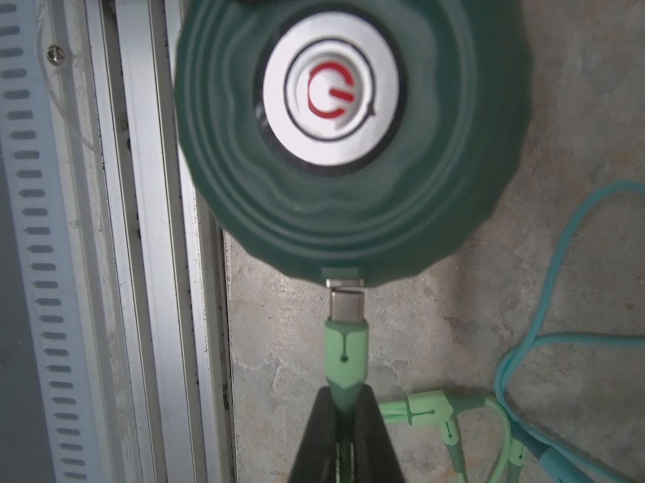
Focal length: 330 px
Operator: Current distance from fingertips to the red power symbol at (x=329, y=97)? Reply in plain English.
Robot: Measured from the fingertips, the red power symbol at (x=329, y=97) is 3 in away.
